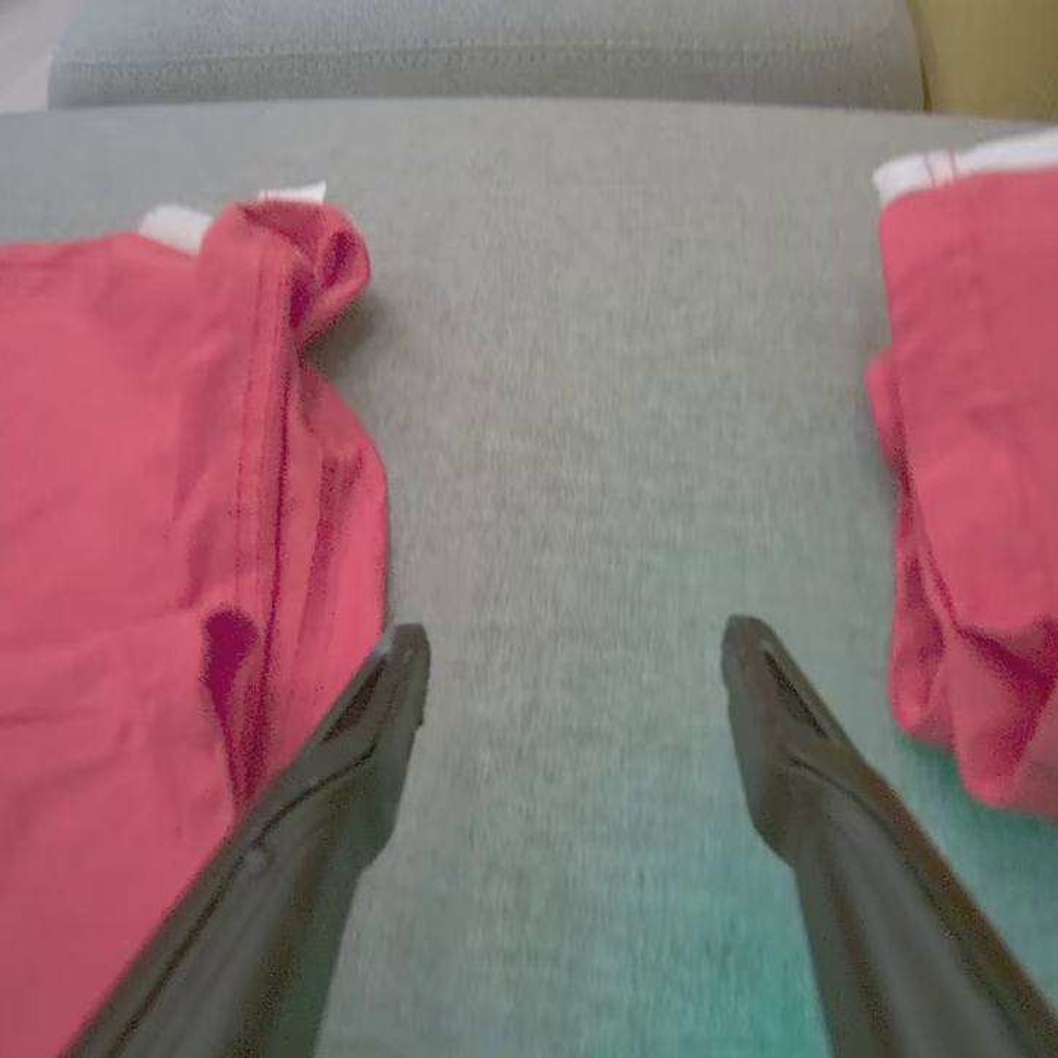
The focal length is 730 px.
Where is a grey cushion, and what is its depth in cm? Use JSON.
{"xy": [820, 53], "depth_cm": 38.2}
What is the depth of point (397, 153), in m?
0.240
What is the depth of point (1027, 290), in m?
0.135
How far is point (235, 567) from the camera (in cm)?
13.3
